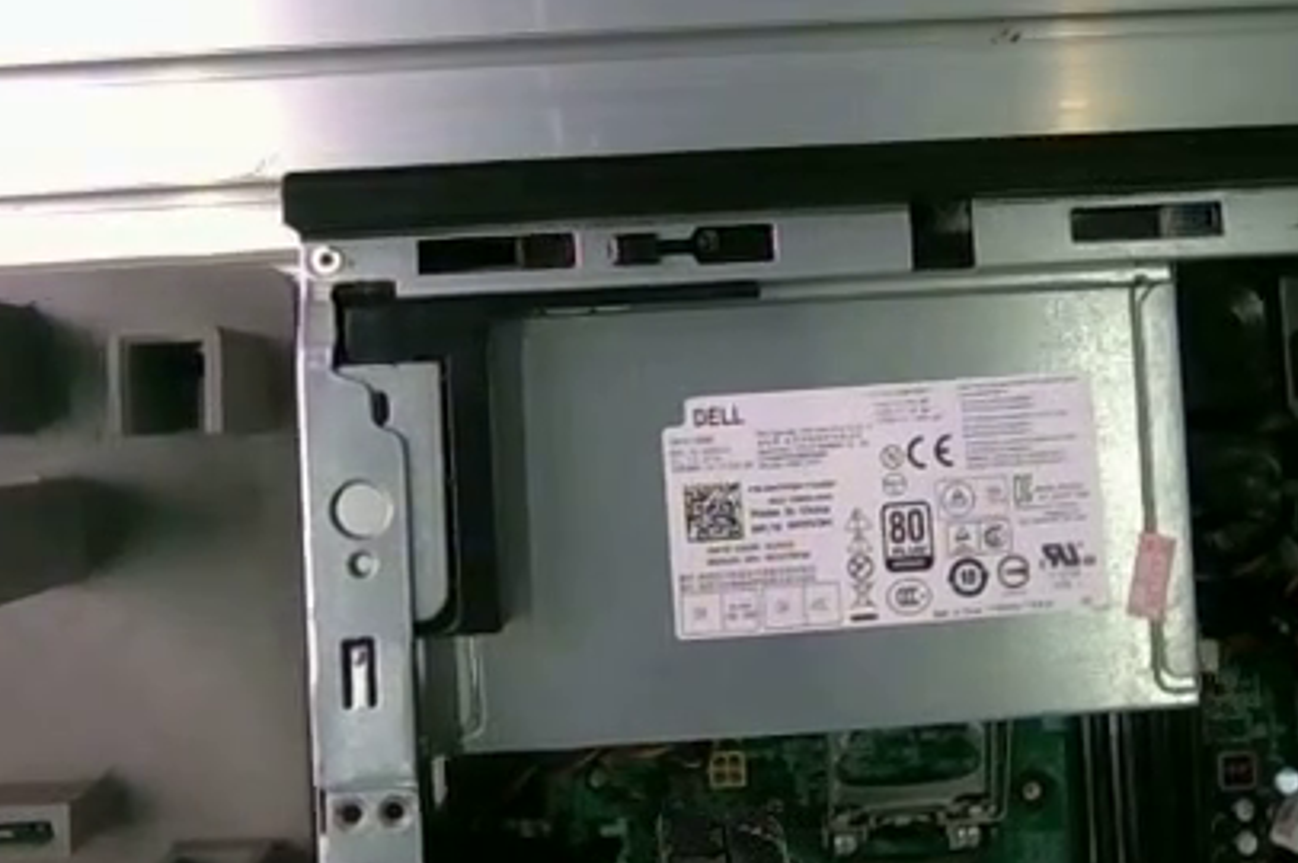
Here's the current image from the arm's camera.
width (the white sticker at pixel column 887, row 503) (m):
0.04
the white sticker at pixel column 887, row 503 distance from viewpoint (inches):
9
